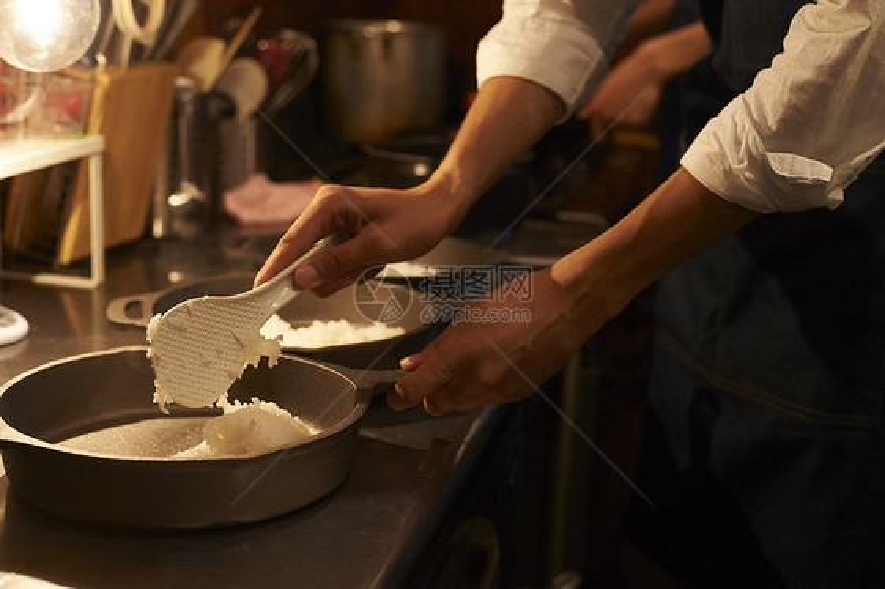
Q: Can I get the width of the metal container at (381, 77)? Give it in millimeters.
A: 242 millimeters
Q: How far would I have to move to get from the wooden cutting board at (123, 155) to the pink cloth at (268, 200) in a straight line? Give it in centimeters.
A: 30.8 centimeters
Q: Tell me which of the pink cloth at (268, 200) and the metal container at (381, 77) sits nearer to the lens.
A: The pink cloth
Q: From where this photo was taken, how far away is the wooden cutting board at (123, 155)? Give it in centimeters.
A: 185.4 centimeters
